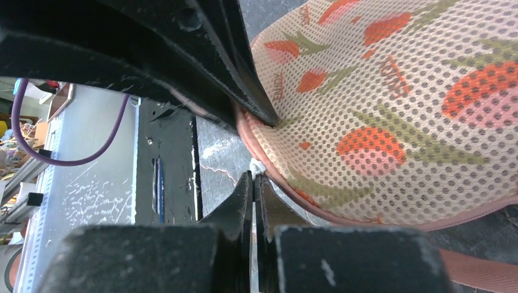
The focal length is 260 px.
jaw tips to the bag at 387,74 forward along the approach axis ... 1.8 centimetres.
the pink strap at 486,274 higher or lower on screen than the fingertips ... Lower.
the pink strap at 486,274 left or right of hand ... Right.
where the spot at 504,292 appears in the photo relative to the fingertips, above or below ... Below.
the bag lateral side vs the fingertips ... Right.
